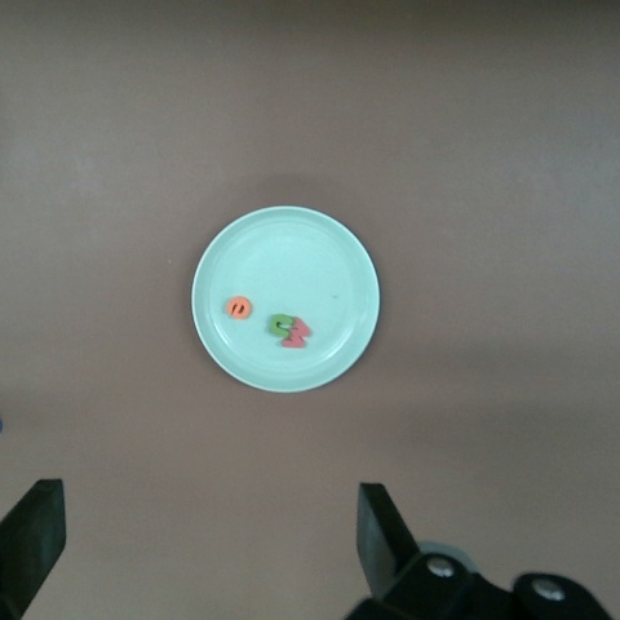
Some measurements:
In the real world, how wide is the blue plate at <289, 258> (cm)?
approximately 19.8 cm
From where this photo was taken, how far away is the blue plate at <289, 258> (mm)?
approximately 544 mm
